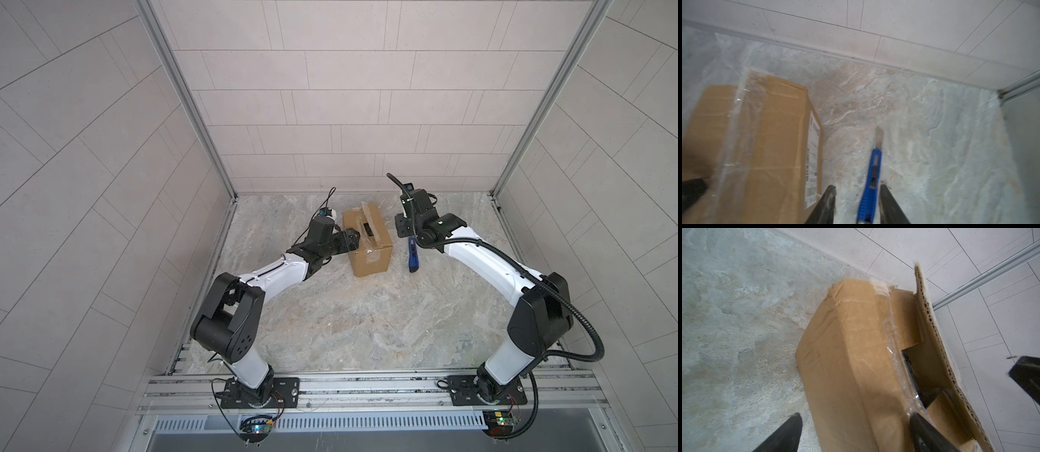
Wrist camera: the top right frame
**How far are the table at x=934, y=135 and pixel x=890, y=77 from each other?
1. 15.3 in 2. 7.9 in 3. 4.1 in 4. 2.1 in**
2

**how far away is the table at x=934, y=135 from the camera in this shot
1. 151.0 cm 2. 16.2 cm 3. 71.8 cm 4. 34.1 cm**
4

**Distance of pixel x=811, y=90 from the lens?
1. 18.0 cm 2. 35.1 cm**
2

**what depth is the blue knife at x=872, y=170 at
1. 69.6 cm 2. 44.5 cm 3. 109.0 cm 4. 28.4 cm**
4

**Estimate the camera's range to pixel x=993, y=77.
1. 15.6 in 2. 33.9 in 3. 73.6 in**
1

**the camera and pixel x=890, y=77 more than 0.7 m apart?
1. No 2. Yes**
1

